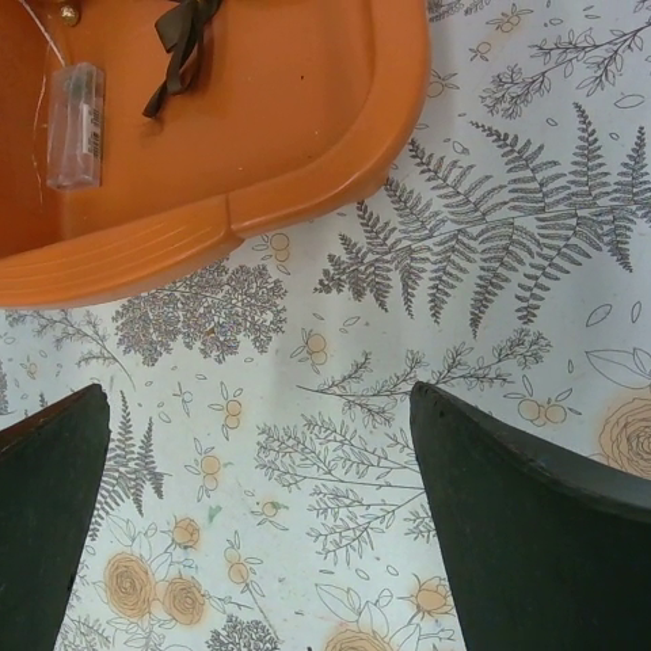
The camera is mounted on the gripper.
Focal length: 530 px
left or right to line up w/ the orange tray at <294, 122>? Right.
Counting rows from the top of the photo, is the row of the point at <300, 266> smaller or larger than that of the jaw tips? Smaller.
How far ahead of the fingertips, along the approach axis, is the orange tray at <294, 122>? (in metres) 0.189 m.
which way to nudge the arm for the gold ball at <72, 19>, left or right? Left.
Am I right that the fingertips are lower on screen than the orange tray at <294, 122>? Yes.
